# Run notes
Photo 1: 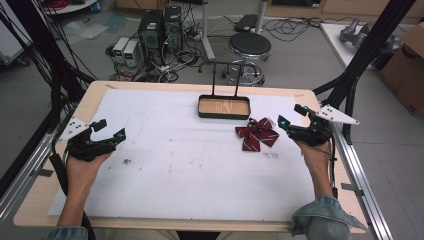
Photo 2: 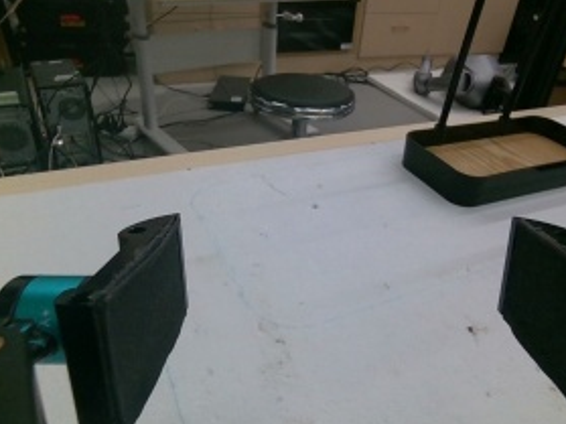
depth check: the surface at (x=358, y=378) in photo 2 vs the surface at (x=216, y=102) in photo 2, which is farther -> the surface at (x=216, y=102) in photo 2
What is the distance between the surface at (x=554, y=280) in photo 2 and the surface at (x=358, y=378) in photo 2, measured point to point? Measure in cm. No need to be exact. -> 16 centimetres
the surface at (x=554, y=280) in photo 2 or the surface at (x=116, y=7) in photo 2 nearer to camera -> the surface at (x=554, y=280) in photo 2
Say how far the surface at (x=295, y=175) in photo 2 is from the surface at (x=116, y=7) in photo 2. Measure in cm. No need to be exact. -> 236 centimetres
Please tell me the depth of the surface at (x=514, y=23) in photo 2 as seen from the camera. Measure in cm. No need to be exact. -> 302 centimetres
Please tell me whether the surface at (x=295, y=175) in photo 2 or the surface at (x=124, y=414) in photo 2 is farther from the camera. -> the surface at (x=295, y=175) in photo 2
